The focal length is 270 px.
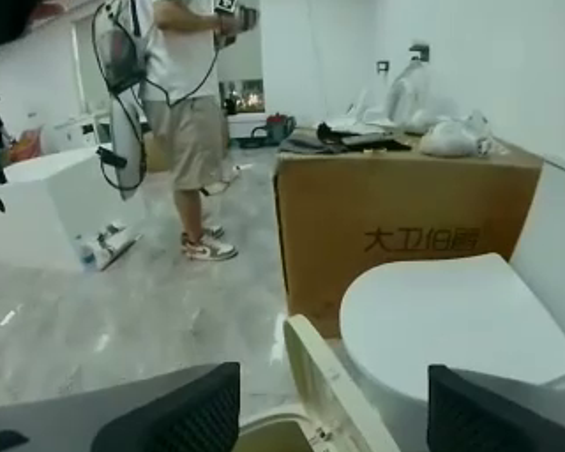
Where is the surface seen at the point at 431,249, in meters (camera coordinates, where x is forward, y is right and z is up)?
(0.667, 0.413, -0.065)

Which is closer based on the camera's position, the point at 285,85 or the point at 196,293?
the point at 196,293

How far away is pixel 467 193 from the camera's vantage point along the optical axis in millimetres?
578

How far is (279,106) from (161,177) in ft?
6.17

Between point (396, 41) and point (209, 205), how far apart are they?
2172 mm

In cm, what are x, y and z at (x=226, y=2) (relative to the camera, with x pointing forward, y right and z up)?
(86.0, -23.8, 84.6)

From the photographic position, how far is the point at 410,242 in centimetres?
66.7

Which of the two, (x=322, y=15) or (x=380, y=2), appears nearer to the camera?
(x=380, y=2)

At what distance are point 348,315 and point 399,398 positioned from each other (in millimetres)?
177

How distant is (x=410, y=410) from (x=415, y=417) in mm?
30

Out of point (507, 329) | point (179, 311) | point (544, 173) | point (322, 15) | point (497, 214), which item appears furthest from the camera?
point (322, 15)

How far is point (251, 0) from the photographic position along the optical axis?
3093mm

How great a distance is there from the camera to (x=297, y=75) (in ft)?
11.13

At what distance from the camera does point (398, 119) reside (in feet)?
4.78

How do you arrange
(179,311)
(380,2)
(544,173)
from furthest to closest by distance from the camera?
(380,2)
(179,311)
(544,173)

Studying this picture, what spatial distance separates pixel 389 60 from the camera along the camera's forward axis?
7.522 feet

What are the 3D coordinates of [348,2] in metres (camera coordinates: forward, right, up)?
(2.851, 0.759, 2.944)

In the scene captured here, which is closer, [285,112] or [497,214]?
[497,214]

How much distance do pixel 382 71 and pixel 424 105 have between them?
1.68 m

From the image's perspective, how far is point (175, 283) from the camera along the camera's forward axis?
1238 mm

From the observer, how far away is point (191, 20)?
0.84m

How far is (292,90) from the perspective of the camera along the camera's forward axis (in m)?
3.50

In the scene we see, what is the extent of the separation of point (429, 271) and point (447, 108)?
1.16m
